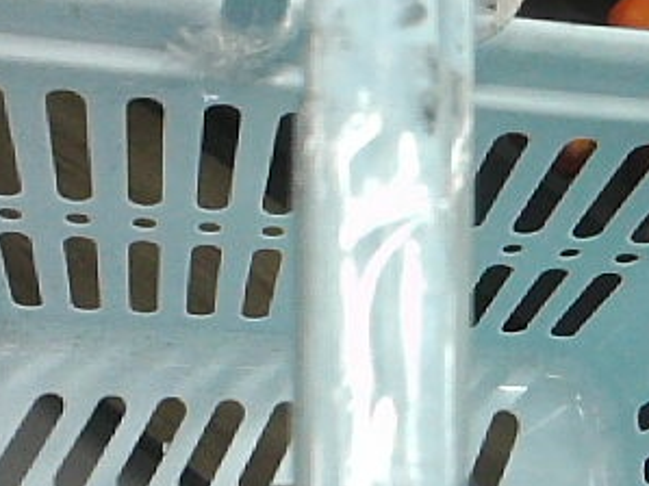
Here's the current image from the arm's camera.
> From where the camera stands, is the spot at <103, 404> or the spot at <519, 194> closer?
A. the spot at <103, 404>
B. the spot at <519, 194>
B.
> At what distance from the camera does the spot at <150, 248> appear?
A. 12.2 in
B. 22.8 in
A.
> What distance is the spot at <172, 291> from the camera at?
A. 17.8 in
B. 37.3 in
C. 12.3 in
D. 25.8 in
C.
